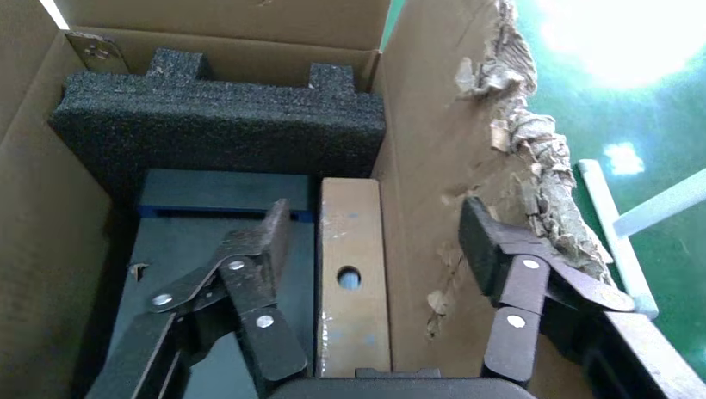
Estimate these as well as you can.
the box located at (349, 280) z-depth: 306 millimeters.
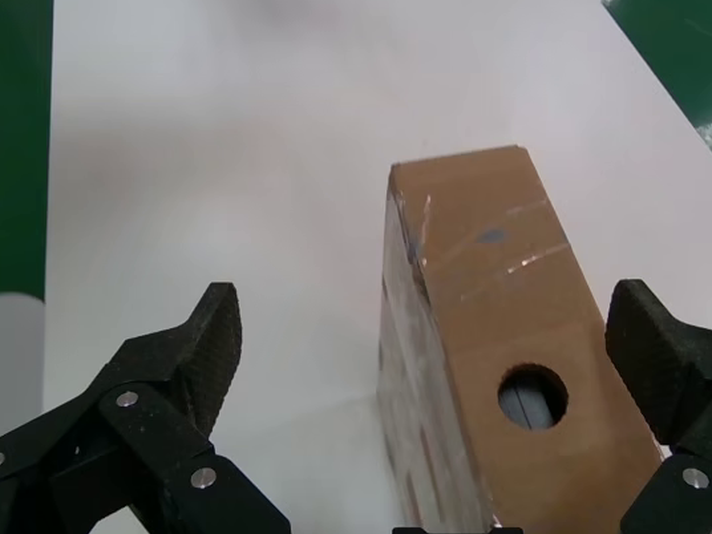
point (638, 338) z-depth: 129 millimeters.
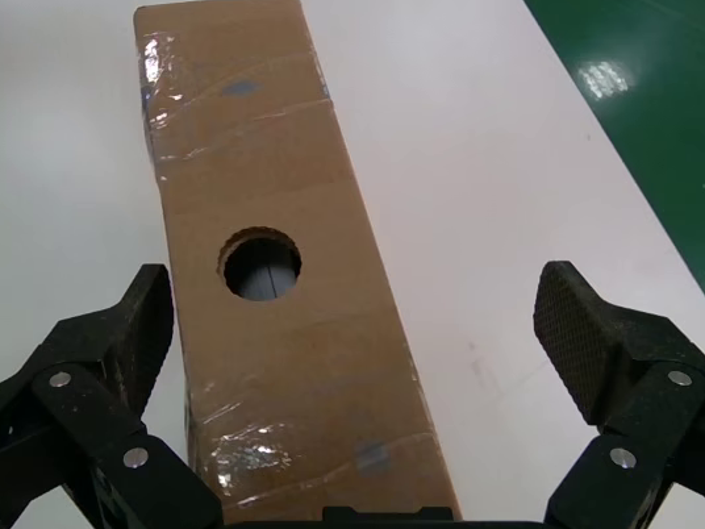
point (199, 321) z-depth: 134 millimeters.
